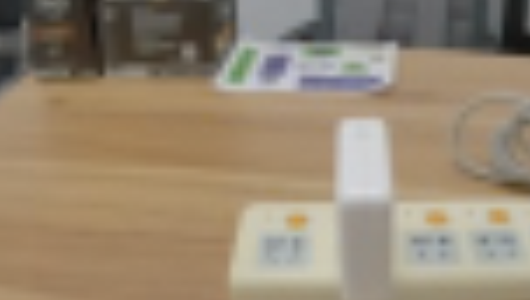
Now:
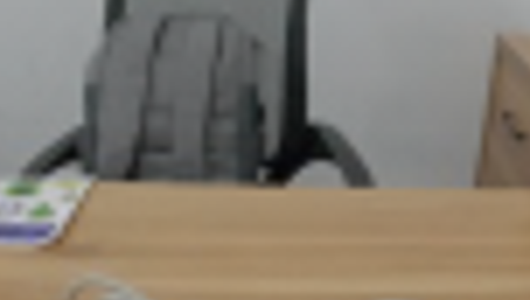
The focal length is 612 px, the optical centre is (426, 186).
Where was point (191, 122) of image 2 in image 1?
[434, 18]
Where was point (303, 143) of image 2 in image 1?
[521, 48]
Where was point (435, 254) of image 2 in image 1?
out of view
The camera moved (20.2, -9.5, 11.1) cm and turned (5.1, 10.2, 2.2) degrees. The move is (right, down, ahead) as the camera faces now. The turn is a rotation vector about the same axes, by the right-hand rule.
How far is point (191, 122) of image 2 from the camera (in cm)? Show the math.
Same point in image 1: (434, 18)
Lens distortion: too large to triangulate
Estimated depth ≈ 96.6 cm
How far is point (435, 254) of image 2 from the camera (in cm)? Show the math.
Same point in image 1: out of view, so can't triangulate
Estimated depth ≈ 58.0 cm
